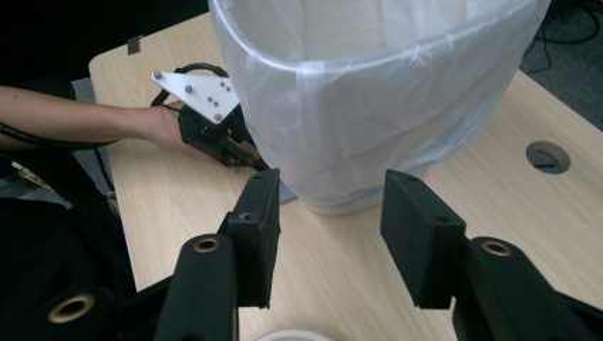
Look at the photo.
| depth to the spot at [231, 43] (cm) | 19 |
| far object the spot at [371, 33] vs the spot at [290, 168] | spot at [371, 33] |
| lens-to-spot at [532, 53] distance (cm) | 136 |
